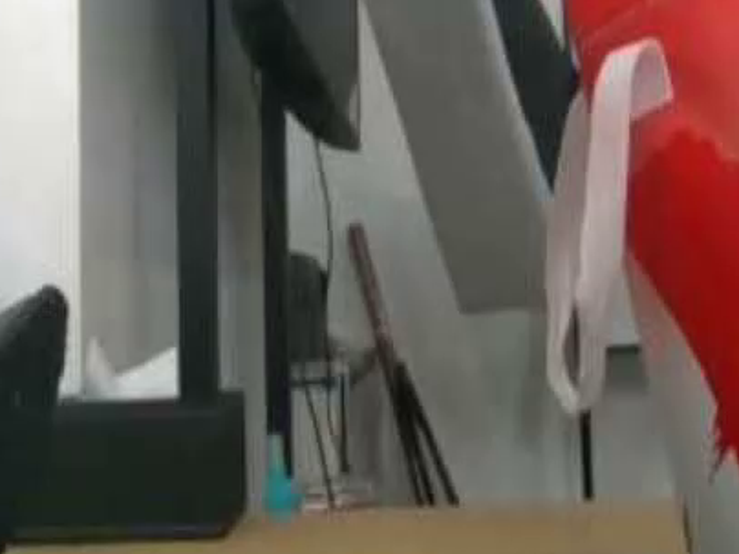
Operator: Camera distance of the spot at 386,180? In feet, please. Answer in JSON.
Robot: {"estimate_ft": 11}
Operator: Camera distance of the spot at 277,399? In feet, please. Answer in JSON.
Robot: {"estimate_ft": 5}
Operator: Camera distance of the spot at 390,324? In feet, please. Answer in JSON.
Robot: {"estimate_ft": 11}
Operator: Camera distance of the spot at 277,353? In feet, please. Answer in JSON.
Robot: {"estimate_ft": 5}
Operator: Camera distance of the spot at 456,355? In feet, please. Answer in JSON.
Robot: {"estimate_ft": 11}
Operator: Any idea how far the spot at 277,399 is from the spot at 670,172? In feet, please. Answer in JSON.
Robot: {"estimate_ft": 4}
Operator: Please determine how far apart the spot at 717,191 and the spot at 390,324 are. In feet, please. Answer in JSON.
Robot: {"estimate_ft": 10}
